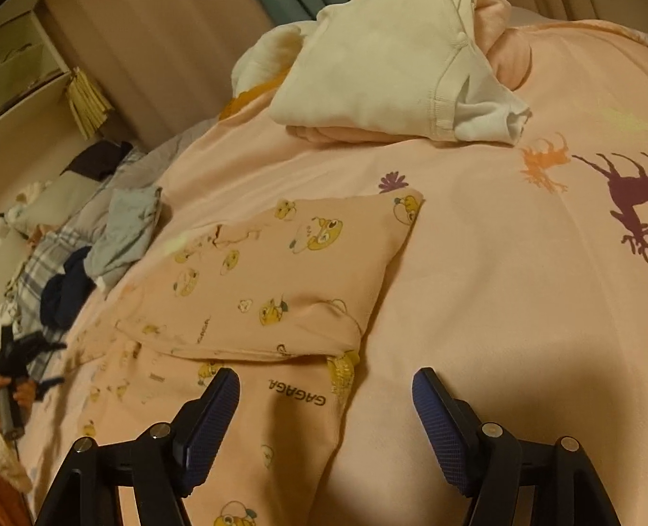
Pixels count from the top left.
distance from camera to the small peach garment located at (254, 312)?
7.4 in
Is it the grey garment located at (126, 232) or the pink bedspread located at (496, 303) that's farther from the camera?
the grey garment
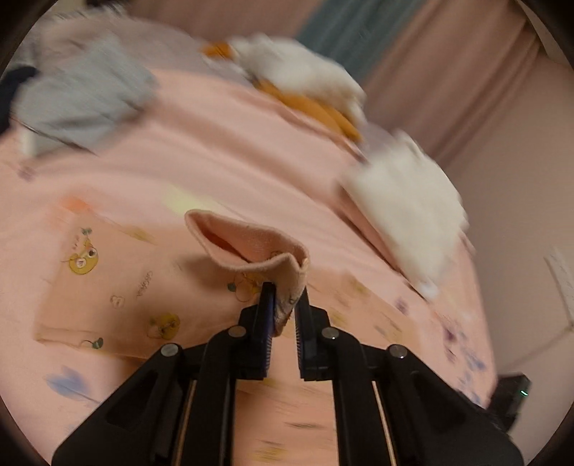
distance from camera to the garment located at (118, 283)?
5.7 in
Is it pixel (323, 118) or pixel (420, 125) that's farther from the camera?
pixel (420, 125)
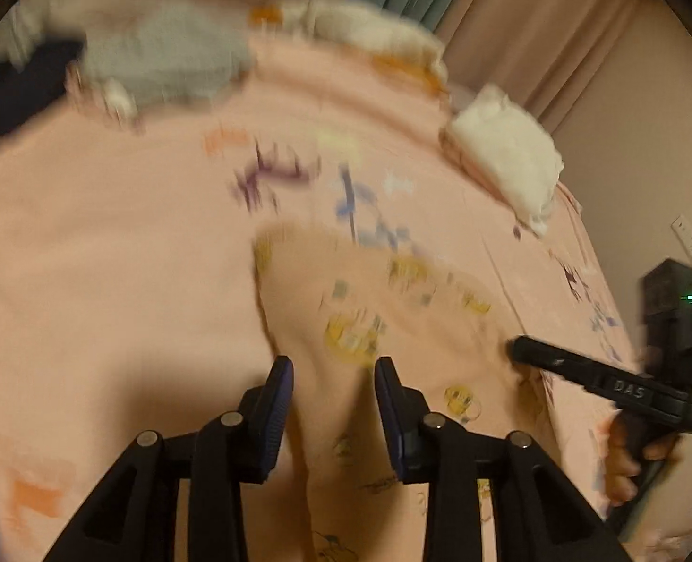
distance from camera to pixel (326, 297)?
6.5 in
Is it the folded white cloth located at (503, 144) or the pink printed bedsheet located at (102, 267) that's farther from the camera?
the folded white cloth
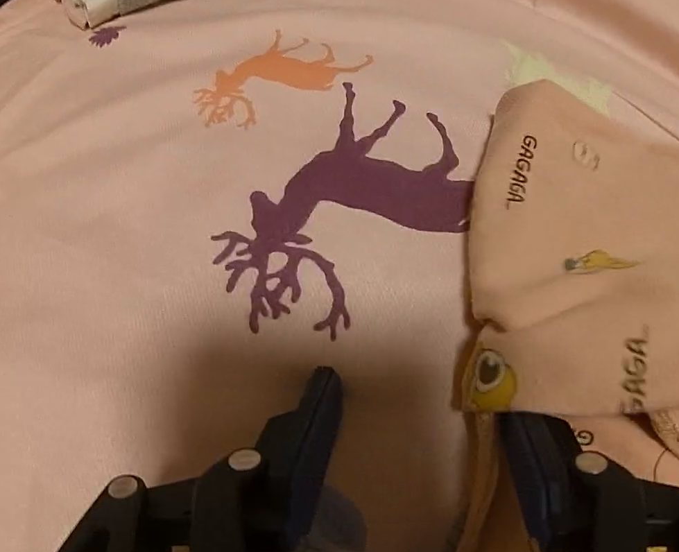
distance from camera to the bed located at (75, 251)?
4.8 in
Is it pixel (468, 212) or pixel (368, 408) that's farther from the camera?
pixel (468, 212)
